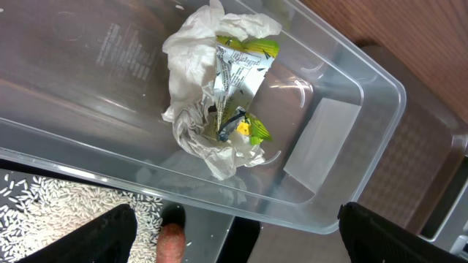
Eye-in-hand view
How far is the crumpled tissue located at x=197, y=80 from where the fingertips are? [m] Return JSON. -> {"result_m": 0.118}
